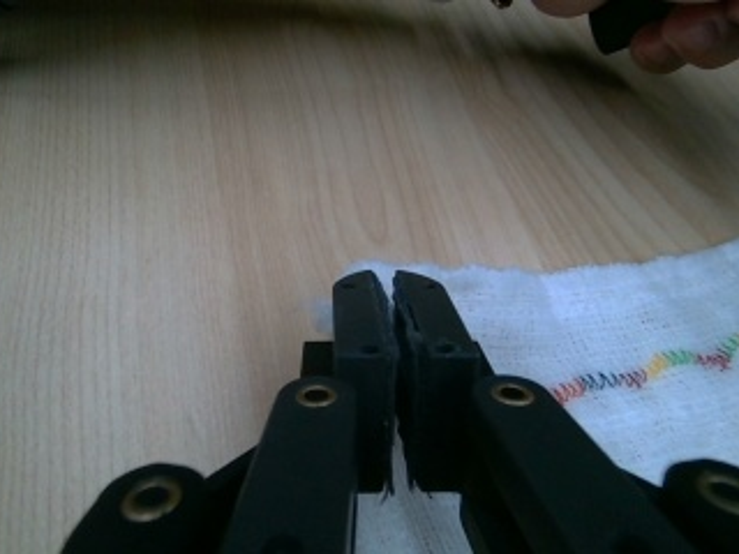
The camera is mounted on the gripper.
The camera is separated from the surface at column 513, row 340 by 12.9cm.
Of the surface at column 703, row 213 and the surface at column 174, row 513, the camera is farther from the surface at column 703, row 213.
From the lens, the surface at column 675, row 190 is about 18.2cm away.
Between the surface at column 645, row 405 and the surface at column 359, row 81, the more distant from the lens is the surface at column 359, row 81.
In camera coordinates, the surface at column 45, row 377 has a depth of 11.3cm.
